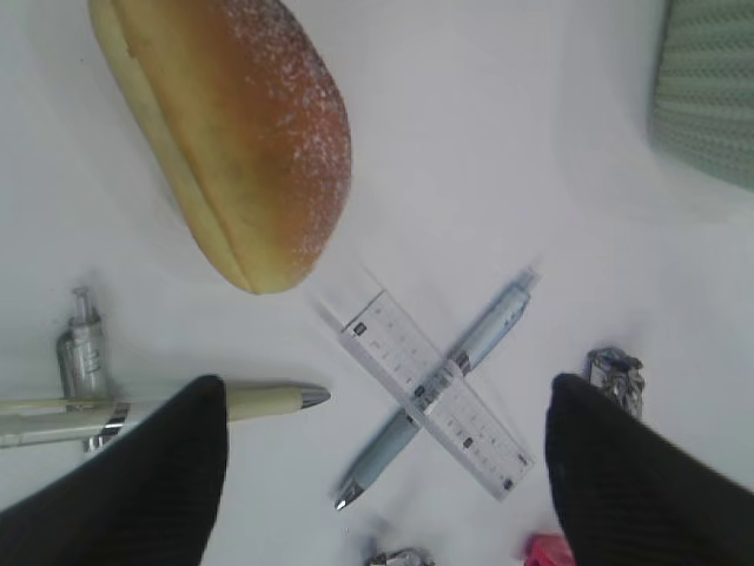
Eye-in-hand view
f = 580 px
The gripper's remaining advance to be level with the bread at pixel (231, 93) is 6.5 cm.
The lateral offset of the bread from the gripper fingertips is 4.3 cm to the left.
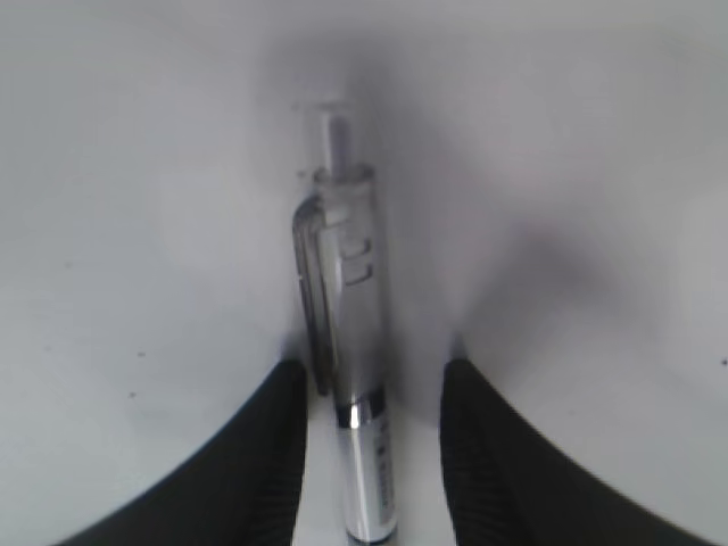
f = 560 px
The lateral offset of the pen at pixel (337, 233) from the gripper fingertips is 0.7 cm to the left.
